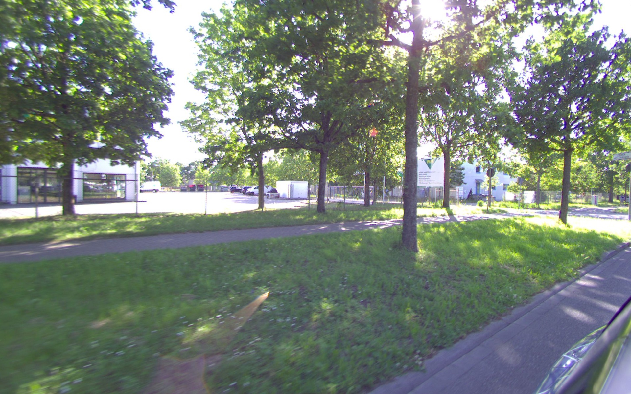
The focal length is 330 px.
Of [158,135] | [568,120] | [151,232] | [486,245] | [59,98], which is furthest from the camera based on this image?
[568,120]

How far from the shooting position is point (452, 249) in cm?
756

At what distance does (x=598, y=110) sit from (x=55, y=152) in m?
22.5

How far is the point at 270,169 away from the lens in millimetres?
65177

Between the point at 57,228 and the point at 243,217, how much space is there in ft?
20.0

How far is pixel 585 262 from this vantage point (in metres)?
6.83

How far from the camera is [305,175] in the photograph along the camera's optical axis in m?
51.8

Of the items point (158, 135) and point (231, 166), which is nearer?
point (158, 135)

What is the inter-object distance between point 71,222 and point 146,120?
492 cm

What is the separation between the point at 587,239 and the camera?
386 inches

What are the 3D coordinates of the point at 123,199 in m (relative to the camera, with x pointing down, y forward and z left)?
(0.47, 27.37, 15.73)

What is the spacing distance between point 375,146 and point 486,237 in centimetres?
1428

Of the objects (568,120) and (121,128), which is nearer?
(121,128)

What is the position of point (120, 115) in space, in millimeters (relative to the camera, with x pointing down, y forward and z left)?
(-2731, 11909, 6966)

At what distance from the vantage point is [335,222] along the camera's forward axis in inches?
509

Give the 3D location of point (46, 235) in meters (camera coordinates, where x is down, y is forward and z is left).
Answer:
(0.94, 7.49, 6.07)

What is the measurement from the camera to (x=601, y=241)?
9273 millimetres

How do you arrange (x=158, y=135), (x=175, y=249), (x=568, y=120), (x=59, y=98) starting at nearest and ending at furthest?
(x=175, y=249)
(x=59, y=98)
(x=158, y=135)
(x=568, y=120)

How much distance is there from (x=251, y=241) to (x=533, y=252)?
252 inches

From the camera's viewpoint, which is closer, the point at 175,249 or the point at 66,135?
the point at 175,249

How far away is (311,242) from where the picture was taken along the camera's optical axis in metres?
7.80

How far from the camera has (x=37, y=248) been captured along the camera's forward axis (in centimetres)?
656

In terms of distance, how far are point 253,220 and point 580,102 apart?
535 inches
